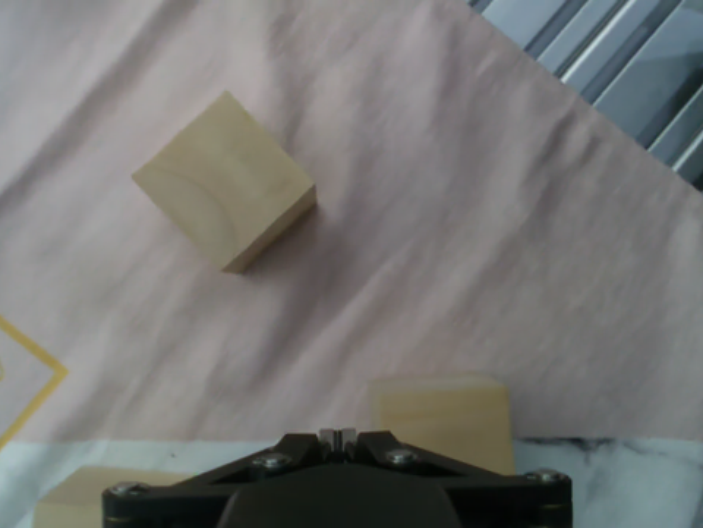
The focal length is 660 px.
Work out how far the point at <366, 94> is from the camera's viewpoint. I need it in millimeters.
364 mm

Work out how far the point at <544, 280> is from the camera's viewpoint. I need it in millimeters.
365 mm

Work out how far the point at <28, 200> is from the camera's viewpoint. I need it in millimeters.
353 mm

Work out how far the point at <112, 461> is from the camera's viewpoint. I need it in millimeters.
352 mm

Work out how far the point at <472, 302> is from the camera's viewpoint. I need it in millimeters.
364 mm

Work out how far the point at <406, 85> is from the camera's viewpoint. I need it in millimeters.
364 mm

